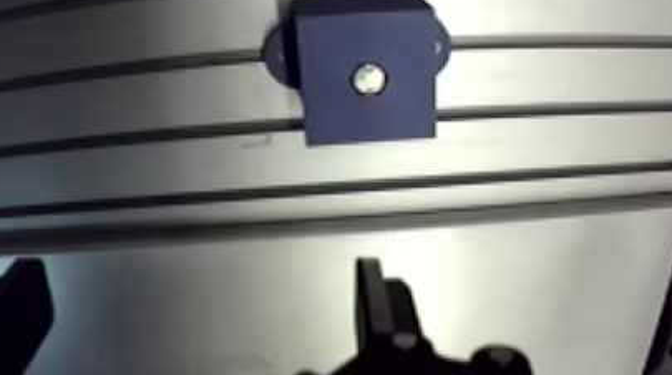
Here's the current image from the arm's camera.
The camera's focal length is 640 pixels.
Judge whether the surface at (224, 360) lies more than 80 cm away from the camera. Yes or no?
no
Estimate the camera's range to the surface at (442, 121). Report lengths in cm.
43.1 cm
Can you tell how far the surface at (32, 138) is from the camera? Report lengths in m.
0.418 m
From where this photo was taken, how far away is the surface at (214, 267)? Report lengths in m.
0.459 m
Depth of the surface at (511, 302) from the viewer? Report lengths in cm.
49.0 cm
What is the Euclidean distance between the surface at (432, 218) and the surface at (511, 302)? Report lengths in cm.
10.4 cm
